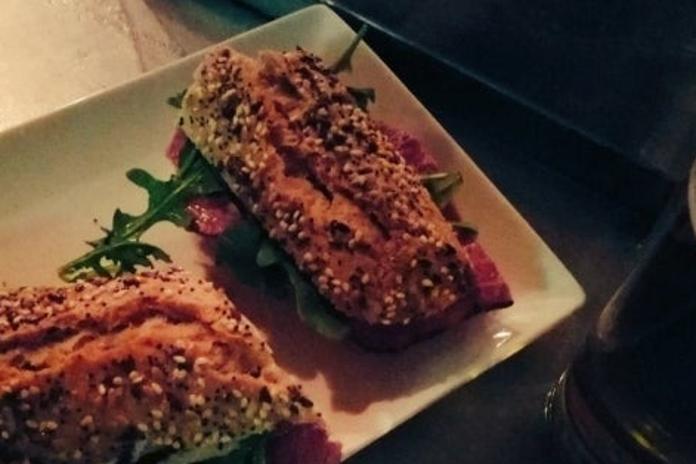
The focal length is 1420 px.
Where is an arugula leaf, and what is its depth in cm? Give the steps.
Pixel: (157, 210)
Edges: (67, 281), (209, 163)
Size in pixels = √((209 - 67)² + (281 - 163)²) = 185 px
Real size ≈ 6.1 cm
Depth = focal length × real size / size in pixels = 1420 × 6.1 / 185 = 46.8 cm
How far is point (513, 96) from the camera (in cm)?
49.1
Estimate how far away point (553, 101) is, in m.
0.487
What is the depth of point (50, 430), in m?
0.404
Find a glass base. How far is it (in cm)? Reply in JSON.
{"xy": [597, 463], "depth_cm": 43.0}
